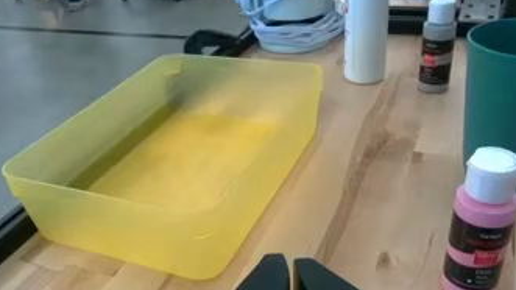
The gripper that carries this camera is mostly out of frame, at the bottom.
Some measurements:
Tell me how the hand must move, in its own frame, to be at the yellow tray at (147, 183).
10.0 centimetres left, 10.0 centimetres down, 34.6 centimetres forward
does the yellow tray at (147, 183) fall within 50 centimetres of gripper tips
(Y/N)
Y
